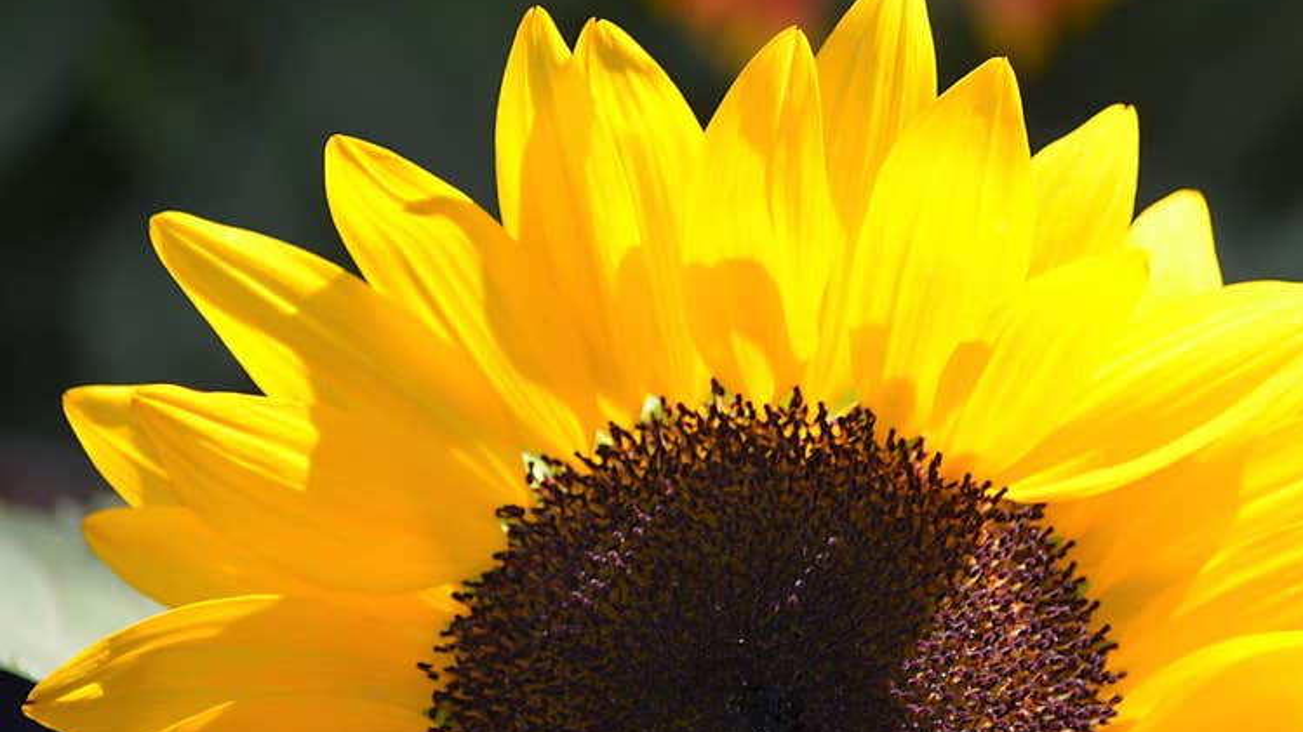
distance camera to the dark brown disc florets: 33.0 cm.
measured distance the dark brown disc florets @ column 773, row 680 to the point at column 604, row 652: 1.7 cm.
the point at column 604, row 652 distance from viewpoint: 33.0 cm.
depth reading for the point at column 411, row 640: 34.1 cm.
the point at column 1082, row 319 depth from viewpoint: 32.4 cm.
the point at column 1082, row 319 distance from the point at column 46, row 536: 11.6 cm.
